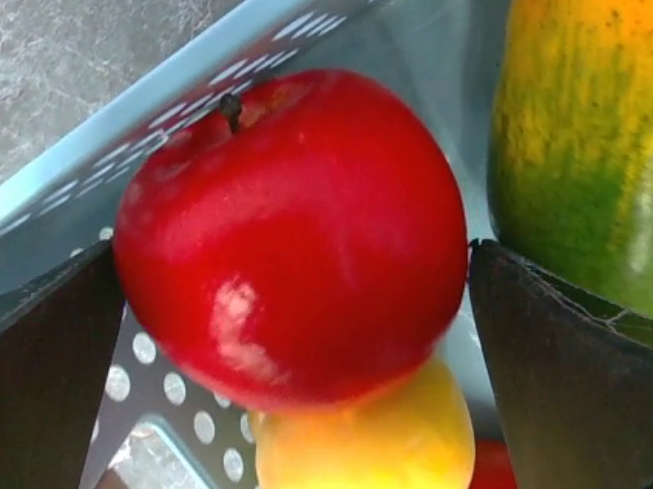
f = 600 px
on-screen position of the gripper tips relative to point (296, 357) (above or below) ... Above
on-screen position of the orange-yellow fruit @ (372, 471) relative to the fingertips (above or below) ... Below
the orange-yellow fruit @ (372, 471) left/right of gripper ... Right
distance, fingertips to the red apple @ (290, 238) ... 3.8 cm
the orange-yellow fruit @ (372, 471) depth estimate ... 14.1 cm
